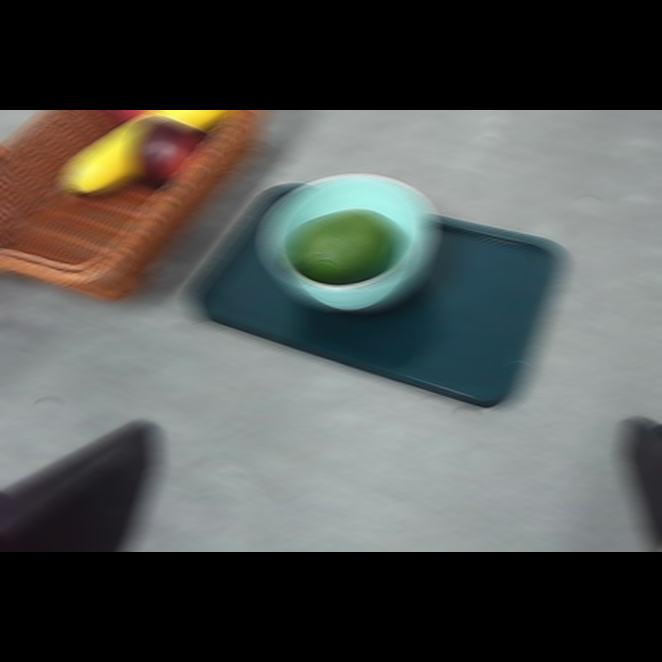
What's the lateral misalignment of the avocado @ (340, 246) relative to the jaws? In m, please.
0.036 m left

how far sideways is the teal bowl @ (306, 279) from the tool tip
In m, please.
0.061 m left

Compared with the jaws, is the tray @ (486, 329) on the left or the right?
right

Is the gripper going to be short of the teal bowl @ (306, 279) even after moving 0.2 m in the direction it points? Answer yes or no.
yes

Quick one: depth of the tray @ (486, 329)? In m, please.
approx. 0.472 m

